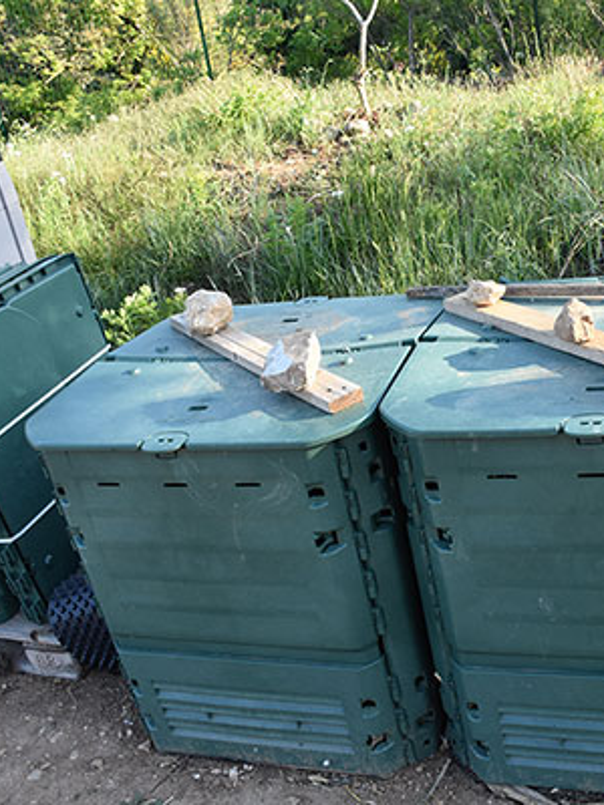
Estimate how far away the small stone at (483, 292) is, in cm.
295.5
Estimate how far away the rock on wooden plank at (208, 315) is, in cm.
305.5
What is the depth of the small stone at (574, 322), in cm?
252.7
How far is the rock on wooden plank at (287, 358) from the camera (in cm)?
254.3
